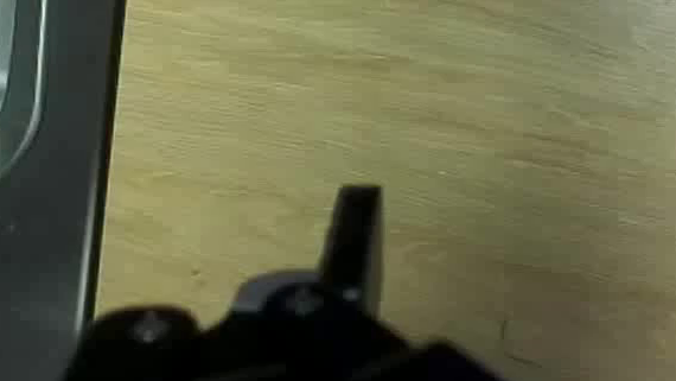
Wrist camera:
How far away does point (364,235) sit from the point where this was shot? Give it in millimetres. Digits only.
138
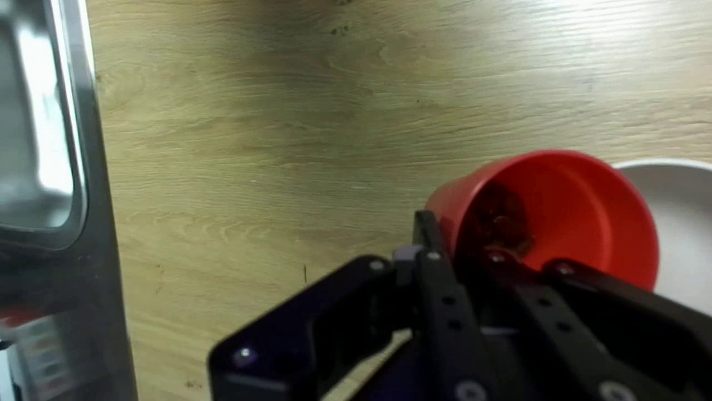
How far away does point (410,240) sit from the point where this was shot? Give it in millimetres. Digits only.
356
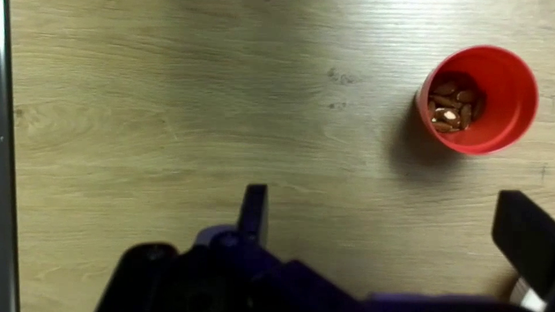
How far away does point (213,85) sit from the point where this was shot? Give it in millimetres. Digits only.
422
